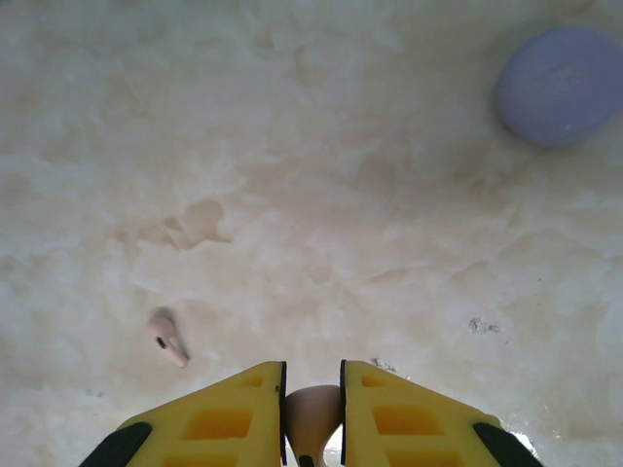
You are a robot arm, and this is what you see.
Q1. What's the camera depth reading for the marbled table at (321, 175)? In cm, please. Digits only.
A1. 20.4

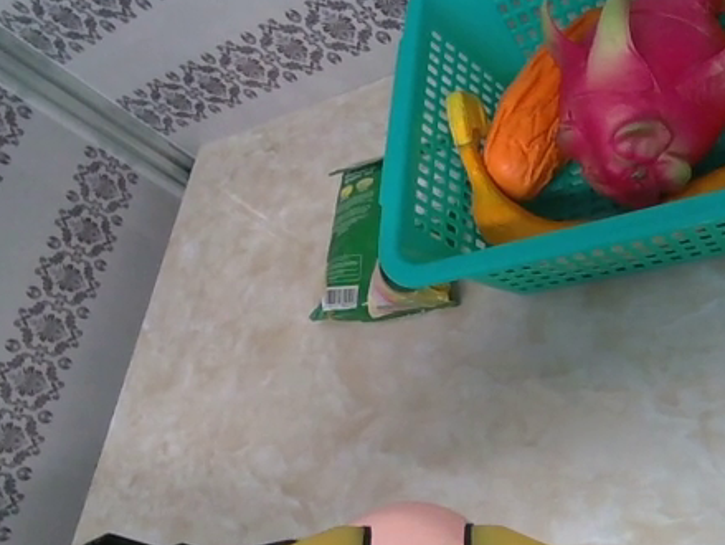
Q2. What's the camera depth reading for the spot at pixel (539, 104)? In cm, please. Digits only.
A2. 42.0

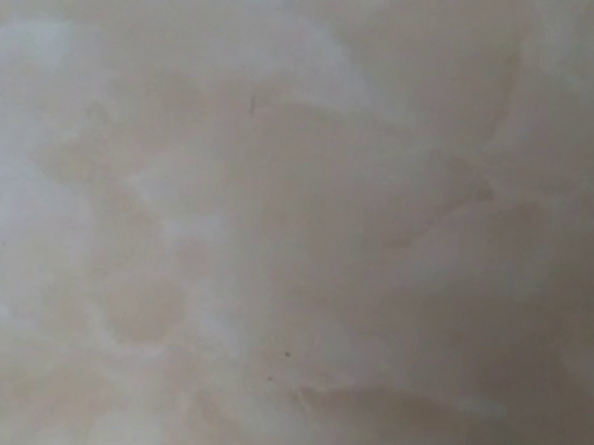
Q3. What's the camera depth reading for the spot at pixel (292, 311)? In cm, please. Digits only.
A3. 11.7

